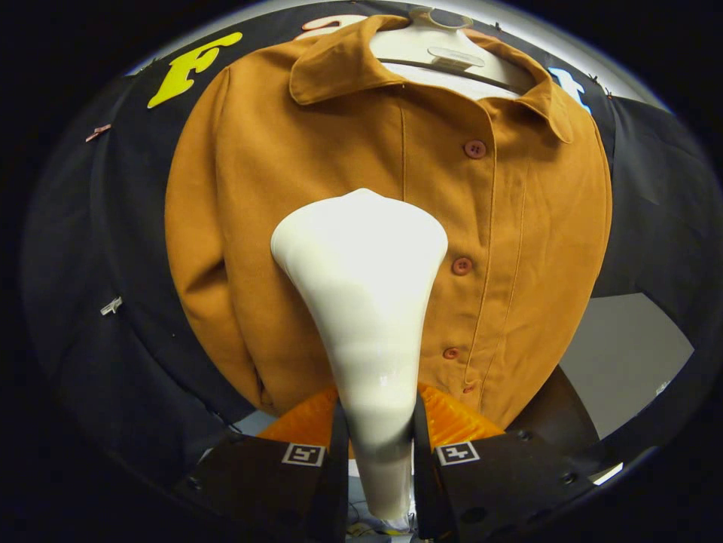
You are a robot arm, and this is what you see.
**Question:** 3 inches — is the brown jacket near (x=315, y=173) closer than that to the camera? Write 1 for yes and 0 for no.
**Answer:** 0

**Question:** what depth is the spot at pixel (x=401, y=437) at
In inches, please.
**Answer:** From the viewpoint of this photo, the spot at pixel (x=401, y=437) is 3.6 inches away.

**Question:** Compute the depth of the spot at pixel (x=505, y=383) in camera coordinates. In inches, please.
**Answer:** Looking through the camera, the spot at pixel (x=505, y=383) is about 9.1 inches away.

